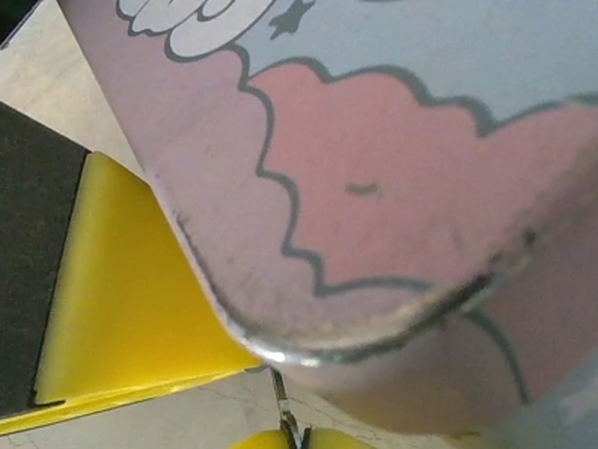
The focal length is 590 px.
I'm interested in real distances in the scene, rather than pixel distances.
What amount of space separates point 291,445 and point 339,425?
0.07 metres

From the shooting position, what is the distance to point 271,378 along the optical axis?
167 mm

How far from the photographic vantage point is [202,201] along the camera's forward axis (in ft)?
0.20

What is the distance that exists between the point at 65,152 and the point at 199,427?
4.71 inches

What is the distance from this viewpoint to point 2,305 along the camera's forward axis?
7.6 centimetres

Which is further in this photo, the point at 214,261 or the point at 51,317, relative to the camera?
the point at 51,317

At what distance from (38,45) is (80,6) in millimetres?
364

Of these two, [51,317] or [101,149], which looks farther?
[101,149]

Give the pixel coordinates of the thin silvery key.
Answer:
[289, 421]

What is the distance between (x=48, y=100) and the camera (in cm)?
37.8

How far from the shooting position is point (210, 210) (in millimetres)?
58

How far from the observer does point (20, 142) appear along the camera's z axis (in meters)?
0.08

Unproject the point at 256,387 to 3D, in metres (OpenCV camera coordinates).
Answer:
(-0.012, 0.048, 0.171)

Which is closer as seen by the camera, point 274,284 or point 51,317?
point 274,284

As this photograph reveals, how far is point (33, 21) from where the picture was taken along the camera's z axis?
1.558 ft

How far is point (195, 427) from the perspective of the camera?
0.589 ft

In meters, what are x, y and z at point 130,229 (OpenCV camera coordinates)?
(-0.024, 0.001, 0.084)
